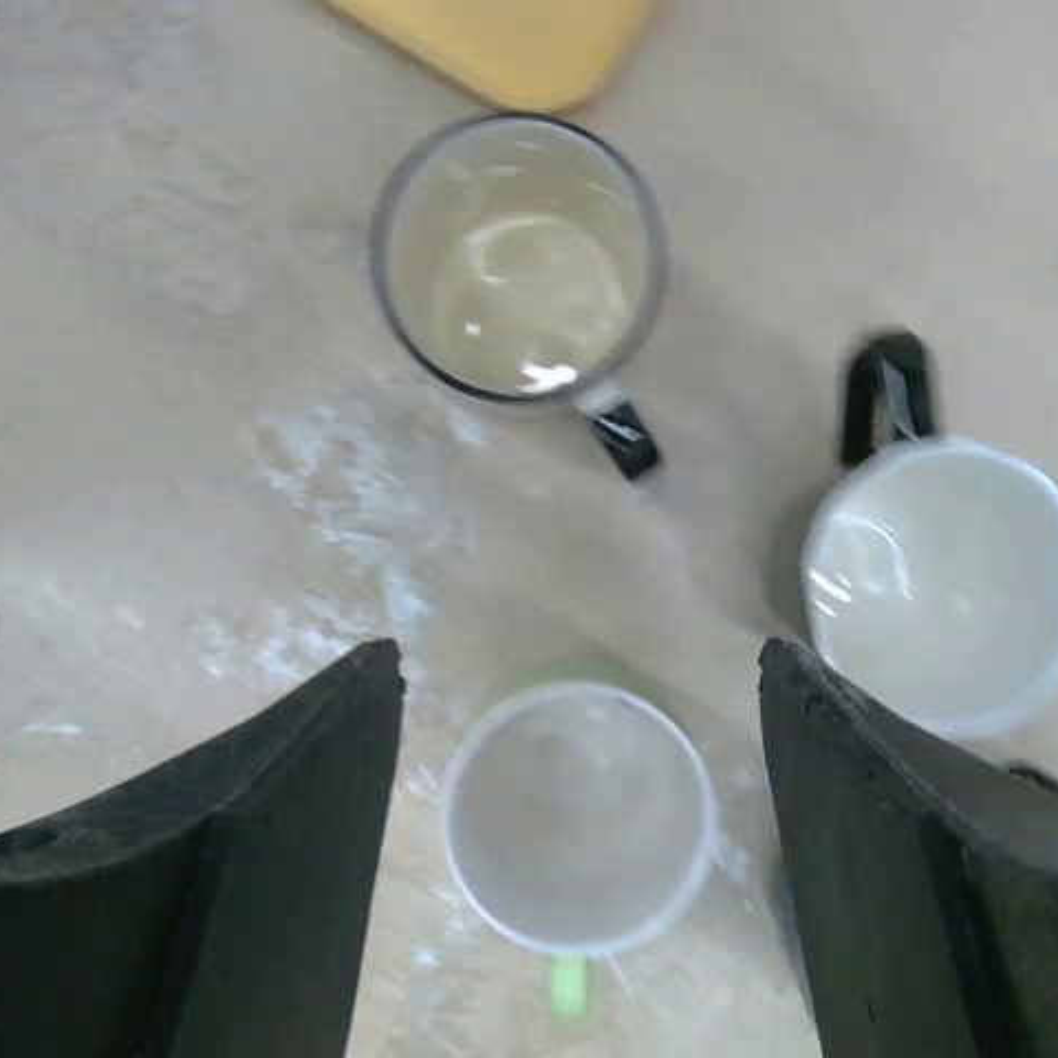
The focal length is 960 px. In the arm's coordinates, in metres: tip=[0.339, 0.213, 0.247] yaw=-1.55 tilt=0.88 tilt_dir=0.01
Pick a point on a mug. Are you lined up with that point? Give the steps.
Mug: at (519, 232)
Where the gripper would land, going straight down: (571, 644)
Error right in the image: about -0.021 m
Error up in the image: about 0.162 m
Image right, in the arm's axes = (cos(yaw), sin(yaw)) = (cos(-1.55), sin(-1.55)) = (0.021, -1.000)
Image up, in the arm's axes = (-sin(yaw), cos(yaw)) = (1.000, 0.021)
Move = error right * image right + error up * image up = -0.021 * (0.021, -1.000) + 0.162 * (1.000, 0.021) = (0.162, 0.024) m
Target = tip + move = (0.339, 0.213) + (0.162, 0.024) = (0.501, 0.237) m
Distance to move = sqrt(0.162^2 + 0.024^2) = 0.164 m
Lined up (within 0.02 m)? 0.164 >= 0.02, so no
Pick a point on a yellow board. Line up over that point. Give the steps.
Yellow board: at (532, 54)
Where the gripper would land, going straight down: (571, 644)
Error right in the image: about -0.015 m
Error up in the image: about 0.231 m
Image right, in the arm's axes = (cos(yaw), sin(yaw)) = (cos(-1.55), sin(-1.55)) = (0.021, -1.000)
Image up, in the arm's axes = (-sin(yaw), cos(yaw)) = (1.000, 0.021)
Move = error right * image right + error up * image up = -0.015 * (0.021, -1.000) + 0.231 * (1.000, 0.021) = (0.231, 0.020) m
Target = tip + move = (0.339, 0.213) + (0.231, 0.020) = (0.570, 0.233) m
Distance to move = sqrt(0.231^2 + 0.020^2) = 0.232 m
Lined up already (within 0.02 m)? 0.232 >= 0.02, so no
